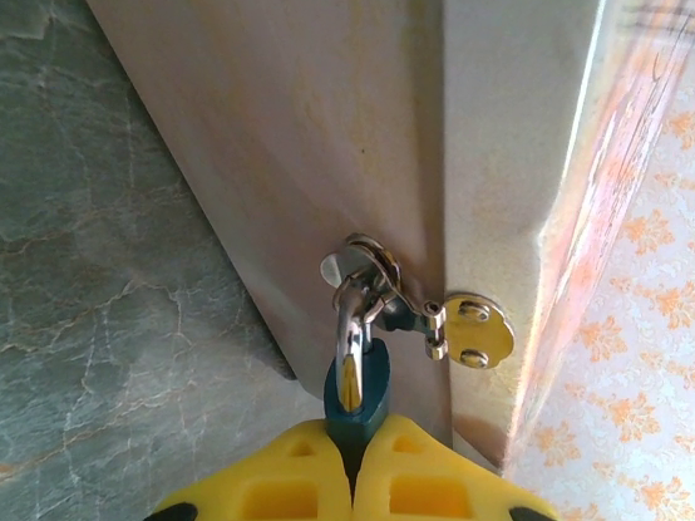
Operator: How far is pixel (420, 412) beyond the small riveted hasp plate near (474, 329) as seen from the camera? Use a full sentence.
Robot: With the small riveted hasp plate near (474, 329) set to zero depth, pixel (420, 412) sits at 5 cm.
Operator: how far between the silver shackle near (349, 329) and the small riveted hasp plate near (474, 329)
Use a full sentence.
Robot: distance from the silver shackle near (349, 329) to the small riveted hasp plate near (474, 329) is roughly 2 cm
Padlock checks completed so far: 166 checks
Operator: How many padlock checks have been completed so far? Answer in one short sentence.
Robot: So far, 166 checks have been completed.
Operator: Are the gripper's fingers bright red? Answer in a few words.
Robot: No, they're not red.
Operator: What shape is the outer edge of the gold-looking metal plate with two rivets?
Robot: Rounded, like a disc
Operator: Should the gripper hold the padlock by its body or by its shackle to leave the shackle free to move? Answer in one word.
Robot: Body
